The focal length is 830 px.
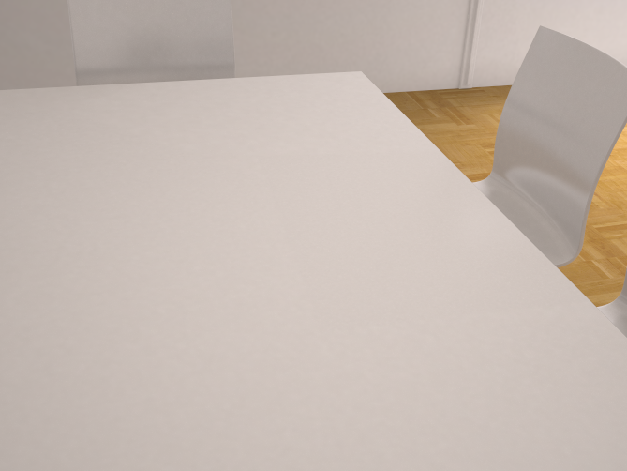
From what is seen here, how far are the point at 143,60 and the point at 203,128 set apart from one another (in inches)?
22.4

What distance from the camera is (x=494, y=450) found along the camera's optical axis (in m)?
1.13

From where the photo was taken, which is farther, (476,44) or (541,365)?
(476,44)

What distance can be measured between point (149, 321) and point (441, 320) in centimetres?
48

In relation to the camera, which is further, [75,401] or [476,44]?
[476,44]

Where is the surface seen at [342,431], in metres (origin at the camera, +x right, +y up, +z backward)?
(0.04, -0.27, -1.16)

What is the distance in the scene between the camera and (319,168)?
1884 mm

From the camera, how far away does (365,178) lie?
185cm

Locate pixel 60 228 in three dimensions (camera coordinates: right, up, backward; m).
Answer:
(-0.48, 0.01, -1.61)

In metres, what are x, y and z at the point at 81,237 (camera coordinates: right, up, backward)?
(-0.44, 0.00, -1.58)

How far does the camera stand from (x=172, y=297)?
1.42m

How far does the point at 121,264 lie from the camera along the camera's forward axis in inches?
59.3

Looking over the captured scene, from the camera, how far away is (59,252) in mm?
1531

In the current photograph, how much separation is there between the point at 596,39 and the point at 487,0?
30.0 inches

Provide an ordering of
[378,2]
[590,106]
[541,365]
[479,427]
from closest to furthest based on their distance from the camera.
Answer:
[479,427] → [541,365] → [590,106] → [378,2]

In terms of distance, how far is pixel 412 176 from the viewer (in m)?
1.87

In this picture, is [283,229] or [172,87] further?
[172,87]

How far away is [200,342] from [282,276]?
0.23m

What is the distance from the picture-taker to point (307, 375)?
126cm

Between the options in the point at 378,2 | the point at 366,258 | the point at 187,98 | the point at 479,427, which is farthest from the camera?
the point at 378,2

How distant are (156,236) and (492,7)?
3241 mm

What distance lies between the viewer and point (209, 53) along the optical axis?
2.54m

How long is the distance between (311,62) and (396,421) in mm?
3232
